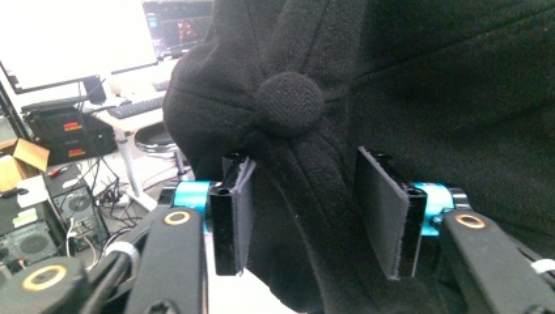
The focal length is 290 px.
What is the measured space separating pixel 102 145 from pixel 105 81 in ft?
3.415

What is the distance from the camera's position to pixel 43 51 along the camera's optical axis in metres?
1.153

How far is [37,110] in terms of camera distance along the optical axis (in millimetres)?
2050

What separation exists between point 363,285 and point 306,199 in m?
0.046

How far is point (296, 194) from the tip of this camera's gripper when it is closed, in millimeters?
9

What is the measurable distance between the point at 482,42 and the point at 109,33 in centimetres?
154.3

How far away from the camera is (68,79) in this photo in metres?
1.236

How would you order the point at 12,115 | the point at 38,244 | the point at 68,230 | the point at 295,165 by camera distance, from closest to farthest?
the point at 295,165
the point at 38,244
the point at 68,230
the point at 12,115

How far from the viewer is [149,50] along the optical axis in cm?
142.8

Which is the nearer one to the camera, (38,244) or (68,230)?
(38,244)

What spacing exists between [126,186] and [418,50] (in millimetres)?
2086

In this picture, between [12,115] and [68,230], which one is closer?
[68,230]

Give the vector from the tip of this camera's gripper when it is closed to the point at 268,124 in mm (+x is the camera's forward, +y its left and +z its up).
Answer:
(18, 14, 22)

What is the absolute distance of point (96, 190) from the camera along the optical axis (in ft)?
6.142

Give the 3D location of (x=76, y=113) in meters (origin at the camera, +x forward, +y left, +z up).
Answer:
(2.165, 1.544, 0.338)

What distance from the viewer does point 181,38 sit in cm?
159.6

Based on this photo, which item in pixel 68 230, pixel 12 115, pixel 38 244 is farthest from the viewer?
pixel 12 115

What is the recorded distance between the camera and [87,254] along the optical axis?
52.92 inches

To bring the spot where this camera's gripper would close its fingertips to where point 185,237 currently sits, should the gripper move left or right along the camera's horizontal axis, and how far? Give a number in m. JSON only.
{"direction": "left", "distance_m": 0.031}

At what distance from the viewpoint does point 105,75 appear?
1332 millimetres

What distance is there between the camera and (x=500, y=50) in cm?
11.0

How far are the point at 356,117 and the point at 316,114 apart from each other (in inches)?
0.68

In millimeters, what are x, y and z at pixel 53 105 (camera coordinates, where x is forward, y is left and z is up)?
(2104, 1678, 388)

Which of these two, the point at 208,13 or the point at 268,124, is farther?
the point at 208,13

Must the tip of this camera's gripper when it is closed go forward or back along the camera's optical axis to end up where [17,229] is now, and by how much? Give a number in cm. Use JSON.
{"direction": "forward", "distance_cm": 94.0}

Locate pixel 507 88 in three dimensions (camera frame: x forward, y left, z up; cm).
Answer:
(11.2, -9.1, 2.7)

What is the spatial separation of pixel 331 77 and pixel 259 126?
0.036 meters
